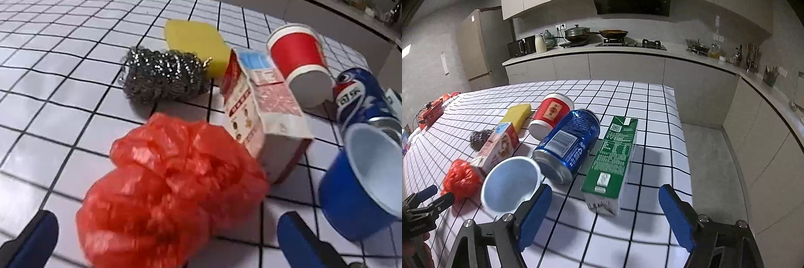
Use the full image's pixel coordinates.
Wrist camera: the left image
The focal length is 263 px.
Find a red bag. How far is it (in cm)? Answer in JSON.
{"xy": [169, 202], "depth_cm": 11.5}
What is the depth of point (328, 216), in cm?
16.2
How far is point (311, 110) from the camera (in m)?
0.254
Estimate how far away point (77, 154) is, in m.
0.178
